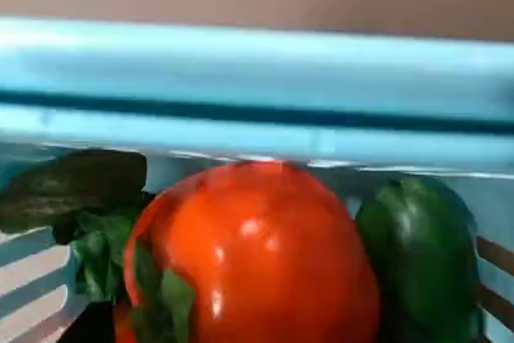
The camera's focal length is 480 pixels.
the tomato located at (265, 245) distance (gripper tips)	4 centimetres
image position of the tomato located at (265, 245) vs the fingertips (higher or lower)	higher
